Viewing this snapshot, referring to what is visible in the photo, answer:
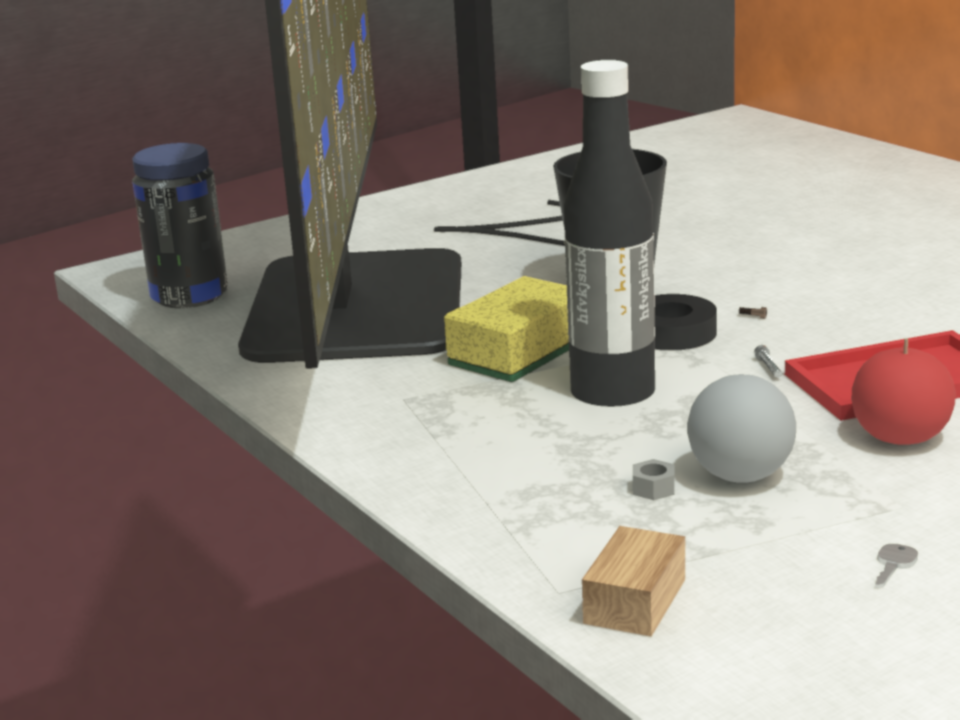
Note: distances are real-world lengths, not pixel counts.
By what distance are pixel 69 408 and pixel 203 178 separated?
164.0cm

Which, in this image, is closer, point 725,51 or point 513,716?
point 513,716

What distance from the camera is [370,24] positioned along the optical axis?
4.237m

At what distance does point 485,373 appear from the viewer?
1.156m

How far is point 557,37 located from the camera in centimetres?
469.3

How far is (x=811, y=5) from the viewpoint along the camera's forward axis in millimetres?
1685

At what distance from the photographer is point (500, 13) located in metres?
4.524

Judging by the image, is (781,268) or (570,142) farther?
(570,142)

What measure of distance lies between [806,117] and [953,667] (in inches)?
40.84

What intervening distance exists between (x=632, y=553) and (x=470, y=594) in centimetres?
9.6

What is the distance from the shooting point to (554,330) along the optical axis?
1169 mm

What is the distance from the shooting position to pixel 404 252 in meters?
1.388

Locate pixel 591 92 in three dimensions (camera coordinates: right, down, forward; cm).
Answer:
(7.2, -17.3, 102.8)

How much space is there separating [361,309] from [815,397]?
0.377 meters

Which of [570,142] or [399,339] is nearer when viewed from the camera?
[399,339]

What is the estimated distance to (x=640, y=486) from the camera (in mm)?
972

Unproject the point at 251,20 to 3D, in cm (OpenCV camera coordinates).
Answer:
(-57.5, -85.4, 399.3)
